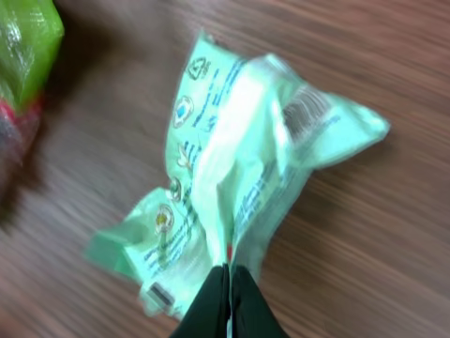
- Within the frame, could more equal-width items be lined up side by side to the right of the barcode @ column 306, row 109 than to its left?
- no
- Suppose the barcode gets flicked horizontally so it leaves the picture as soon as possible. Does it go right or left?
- right
